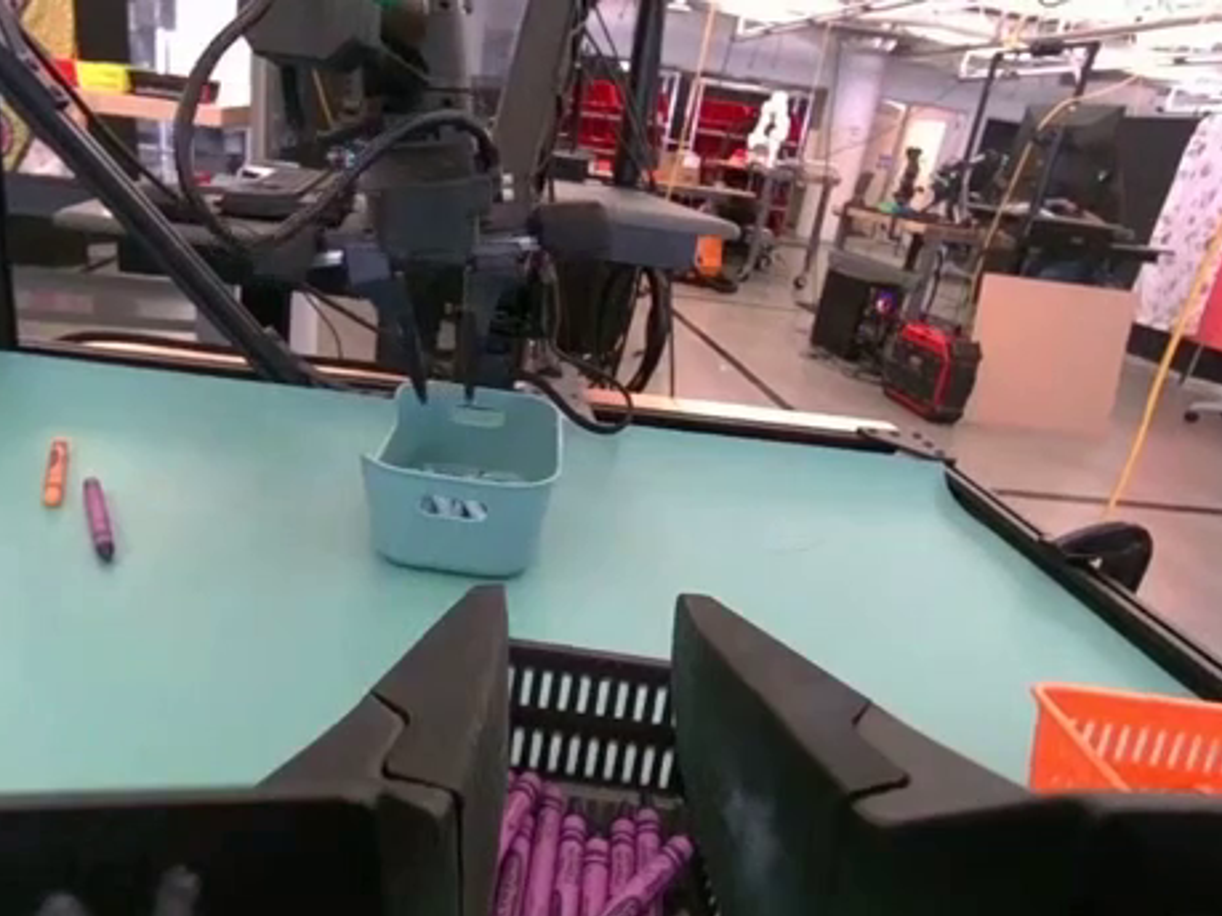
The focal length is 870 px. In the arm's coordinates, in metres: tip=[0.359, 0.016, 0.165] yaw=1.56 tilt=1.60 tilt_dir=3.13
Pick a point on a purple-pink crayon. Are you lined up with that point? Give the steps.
Purple-pink crayon: at (648, 821)
Going straight down, the gripper lands: below the picture
Offset right in the picture ≈ 0.052 m
Offset up in the picture ≈ 0.147 m
Picture right, in the arm's axes = (cos(yaw), sin(yaw)) = (cos(1.56), sin(1.56)) = (0.011, 1.000)
Picture up, in the arm's axes = (-sin(yaw), cos(yaw)) = (-1.000, 0.011)
Move = offset right * picture right + offset up * picture up = 0.052 * (0.011, 1.000) + 0.147 * (-1.000, 0.011) = (-0.146, 0.054) m
Target = tip + move = (0.359, 0.016) + (-0.146, 0.054) = (0.213, 0.070) m
Length of the move = sqrt((-0.146)^2 + 0.054^2) = 0.156 m
Lined up (within 0.02 m)? 0.156 >= 0.02, so no
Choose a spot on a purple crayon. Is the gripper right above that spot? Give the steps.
Purple crayon: at (624, 901)
Going straight down, the gripper lands: below the picture
Offset right in the picture ≈ 0.039 m
Offset up in the picture ≈ 0.105 m
Picture right, in the arm's axes = (cos(yaw), sin(yaw)) = (cos(1.56), sin(1.56)) = (0.011, 1.000)
Picture up, in the arm's axes = (-sin(yaw), cos(yaw)) = (-1.000, 0.011)
Move = offset right * picture right + offset up * picture up = 0.039 * (0.011, 1.000) + 0.105 * (-1.000, 0.011) = (-0.105, 0.040) m
Target = tip + move = (0.359, 0.016) + (-0.105, 0.040) = (0.254, 0.056) m
Length of the move = sqrt((-0.105)^2 + 0.040^2) = 0.112 m
Lined up (within 0.02 m)? 0.112 >= 0.02, so no
